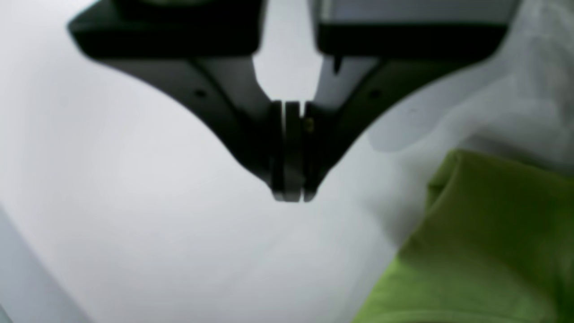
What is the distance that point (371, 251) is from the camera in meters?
0.22

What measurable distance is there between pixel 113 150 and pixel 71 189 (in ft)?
0.21

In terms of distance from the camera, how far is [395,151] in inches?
7.90

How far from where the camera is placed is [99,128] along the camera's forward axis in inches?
8.84

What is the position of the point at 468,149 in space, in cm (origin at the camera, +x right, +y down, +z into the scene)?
(14.5, -1.0, 19.4)

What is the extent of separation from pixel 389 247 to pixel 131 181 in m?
0.24

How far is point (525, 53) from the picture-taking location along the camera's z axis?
0.18 meters

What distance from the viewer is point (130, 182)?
230mm

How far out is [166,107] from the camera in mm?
214

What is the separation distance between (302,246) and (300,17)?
195 mm

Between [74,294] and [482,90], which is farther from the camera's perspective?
[74,294]

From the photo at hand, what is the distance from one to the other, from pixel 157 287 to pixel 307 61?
259mm

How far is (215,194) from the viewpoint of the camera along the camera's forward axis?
0.730 feet

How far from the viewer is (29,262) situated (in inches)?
10.27

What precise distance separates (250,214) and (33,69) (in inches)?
9.71

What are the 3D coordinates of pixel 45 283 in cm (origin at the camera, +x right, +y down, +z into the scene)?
(-26.9, 13.6, 26.1)

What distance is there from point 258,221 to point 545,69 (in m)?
0.26

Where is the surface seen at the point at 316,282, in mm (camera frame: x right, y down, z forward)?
(28, 114, 226)

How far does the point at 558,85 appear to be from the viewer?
0.18m
